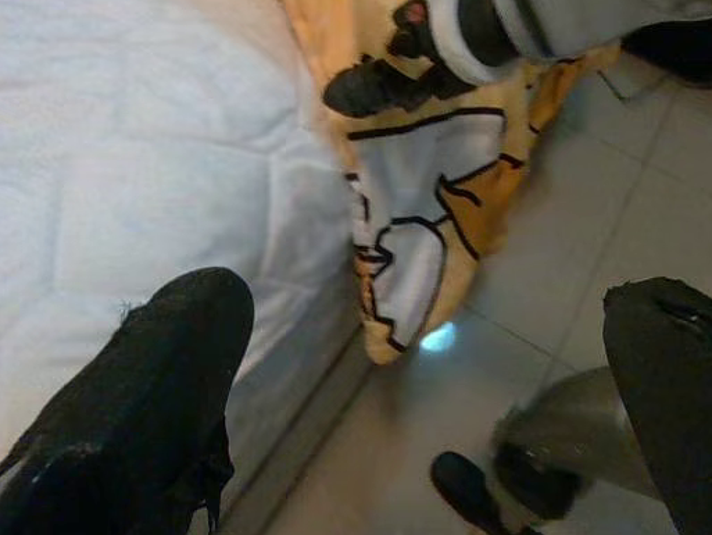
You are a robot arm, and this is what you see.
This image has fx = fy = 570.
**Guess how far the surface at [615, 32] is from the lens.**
0.227 meters

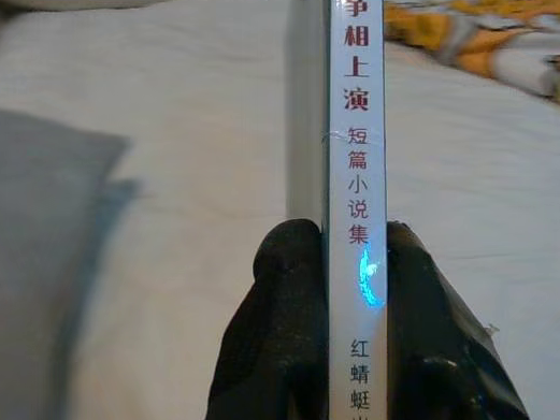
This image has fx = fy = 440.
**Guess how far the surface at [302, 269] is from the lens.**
0.075 meters

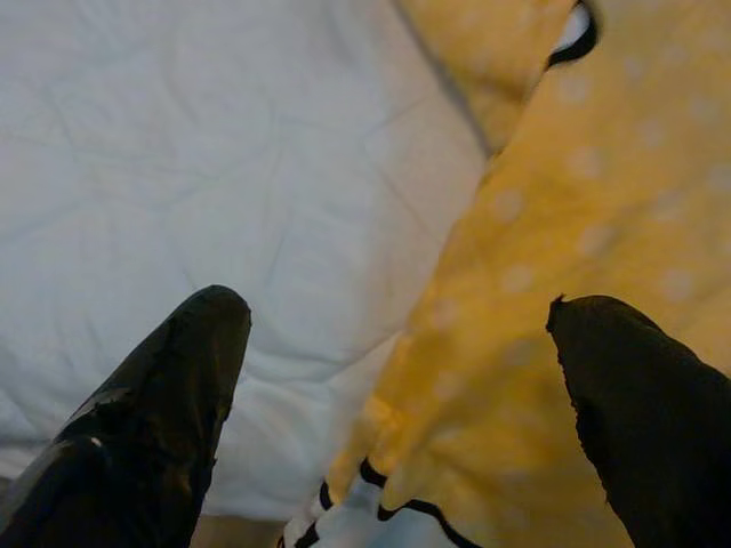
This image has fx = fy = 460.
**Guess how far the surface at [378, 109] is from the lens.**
0.246 meters

